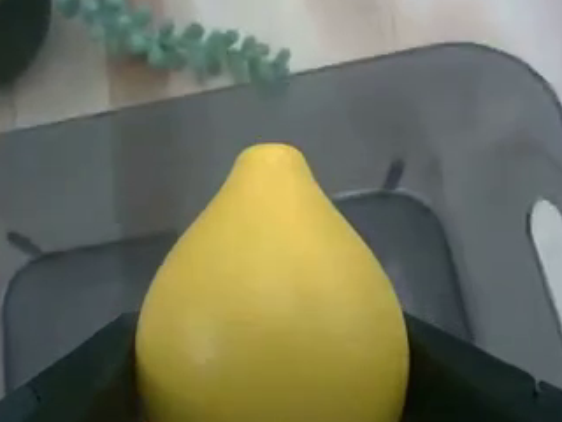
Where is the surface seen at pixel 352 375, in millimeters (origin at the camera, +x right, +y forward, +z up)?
(9, 78, -22)

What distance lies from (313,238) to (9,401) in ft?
0.151

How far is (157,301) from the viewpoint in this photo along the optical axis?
0.086 m

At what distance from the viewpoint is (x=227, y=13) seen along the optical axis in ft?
0.858

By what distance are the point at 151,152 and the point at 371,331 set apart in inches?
4.43

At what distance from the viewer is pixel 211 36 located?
24.7 centimetres

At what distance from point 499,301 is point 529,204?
0.132 ft

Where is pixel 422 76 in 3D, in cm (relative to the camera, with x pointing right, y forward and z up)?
(3.8, 16.3, 3.6)

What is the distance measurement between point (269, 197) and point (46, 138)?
9.6 cm

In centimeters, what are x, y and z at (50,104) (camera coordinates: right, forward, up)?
(-10.4, 24.7, 4.8)

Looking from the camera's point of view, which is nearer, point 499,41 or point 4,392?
point 4,392

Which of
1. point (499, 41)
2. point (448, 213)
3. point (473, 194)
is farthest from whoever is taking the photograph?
point (499, 41)

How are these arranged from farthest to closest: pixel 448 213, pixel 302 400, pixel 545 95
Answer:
pixel 448 213 > pixel 545 95 > pixel 302 400

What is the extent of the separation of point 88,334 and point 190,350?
151mm

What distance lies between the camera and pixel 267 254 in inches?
3.18

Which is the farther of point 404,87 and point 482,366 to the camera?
point 404,87

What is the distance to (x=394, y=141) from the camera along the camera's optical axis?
7.72 inches

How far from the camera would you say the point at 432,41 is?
0.836 feet

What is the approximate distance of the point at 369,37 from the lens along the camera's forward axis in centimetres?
25.6

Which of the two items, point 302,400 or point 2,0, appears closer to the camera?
point 302,400

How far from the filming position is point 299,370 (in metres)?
0.076

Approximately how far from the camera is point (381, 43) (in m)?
0.255

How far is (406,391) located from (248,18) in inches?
8.15
